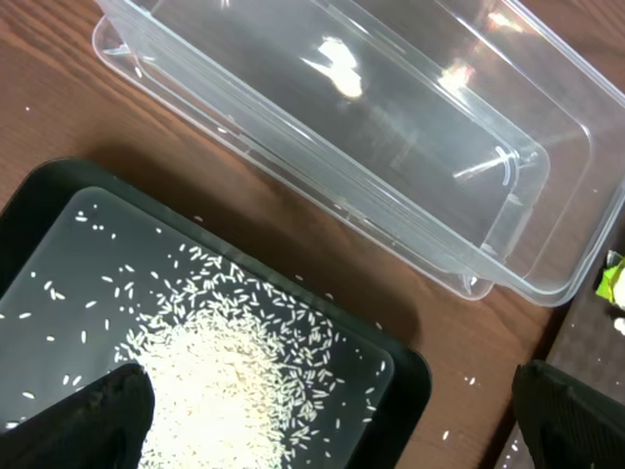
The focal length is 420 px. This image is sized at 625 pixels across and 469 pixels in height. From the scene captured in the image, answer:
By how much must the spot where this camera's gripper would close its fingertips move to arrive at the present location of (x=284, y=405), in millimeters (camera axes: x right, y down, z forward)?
(-22, 82, 191)

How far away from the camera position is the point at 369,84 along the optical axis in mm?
310

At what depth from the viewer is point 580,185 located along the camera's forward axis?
26.0 cm

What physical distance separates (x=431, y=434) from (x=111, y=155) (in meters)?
0.298

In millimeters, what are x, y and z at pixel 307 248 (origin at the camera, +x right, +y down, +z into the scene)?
(-3, 10, 299)

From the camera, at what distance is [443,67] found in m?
0.299

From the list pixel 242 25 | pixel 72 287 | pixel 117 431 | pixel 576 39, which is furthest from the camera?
pixel 576 39

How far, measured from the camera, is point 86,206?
0.271m

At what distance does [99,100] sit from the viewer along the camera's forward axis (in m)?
0.280

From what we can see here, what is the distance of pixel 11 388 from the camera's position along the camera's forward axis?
0.258 metres

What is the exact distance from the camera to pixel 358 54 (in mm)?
310

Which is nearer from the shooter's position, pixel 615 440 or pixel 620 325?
pixel 615 440

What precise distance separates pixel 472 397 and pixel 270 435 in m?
0.154

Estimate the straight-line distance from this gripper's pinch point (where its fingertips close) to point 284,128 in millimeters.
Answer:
140

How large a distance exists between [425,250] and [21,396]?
10.74 inches

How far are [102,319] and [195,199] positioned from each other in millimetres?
95

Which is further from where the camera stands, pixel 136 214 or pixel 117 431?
pixel 136 214

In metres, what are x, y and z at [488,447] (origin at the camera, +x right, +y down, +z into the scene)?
(0.136, 0.164, 0.317)

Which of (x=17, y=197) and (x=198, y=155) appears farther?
(x=198, y=155)

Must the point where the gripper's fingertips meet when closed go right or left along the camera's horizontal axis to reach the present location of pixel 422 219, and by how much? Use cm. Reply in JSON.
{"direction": "right", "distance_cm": 5.1}

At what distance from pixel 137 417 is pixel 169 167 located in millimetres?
213

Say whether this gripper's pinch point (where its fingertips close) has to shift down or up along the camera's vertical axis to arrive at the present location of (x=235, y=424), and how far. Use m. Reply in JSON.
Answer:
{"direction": "down", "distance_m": 0.091}

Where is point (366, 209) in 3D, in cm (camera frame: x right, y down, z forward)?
(3.8, -1.8, 29.1)

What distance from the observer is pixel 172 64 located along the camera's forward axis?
0.261 m

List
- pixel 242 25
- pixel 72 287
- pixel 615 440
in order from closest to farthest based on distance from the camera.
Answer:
1. pixel 615 440
2. pixel 72 287
3. pixel 242 25

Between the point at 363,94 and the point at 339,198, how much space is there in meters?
0.080

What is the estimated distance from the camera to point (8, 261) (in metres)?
0.255
